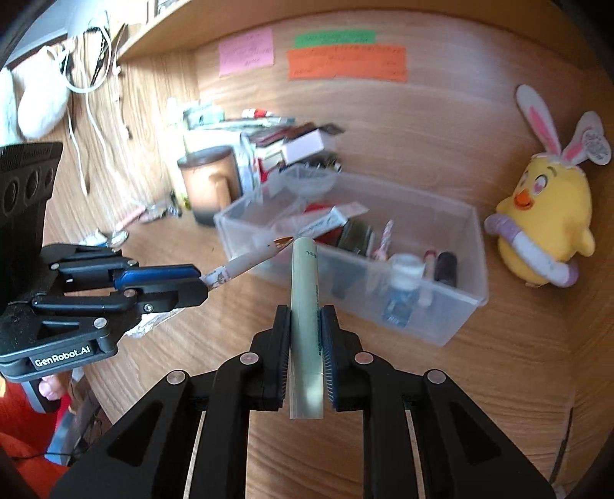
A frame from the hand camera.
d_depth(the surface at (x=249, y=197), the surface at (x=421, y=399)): 20.2 centimetres
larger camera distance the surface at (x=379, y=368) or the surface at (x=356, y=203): the surface at (x=356, y=203)
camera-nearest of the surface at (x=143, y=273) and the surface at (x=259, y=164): the surface at (x=143, y=273)
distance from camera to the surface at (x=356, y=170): 40.2 centimetres
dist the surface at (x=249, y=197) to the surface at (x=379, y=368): 23.5 centimetres
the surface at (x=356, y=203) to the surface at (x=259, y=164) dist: 17.5 centimetres
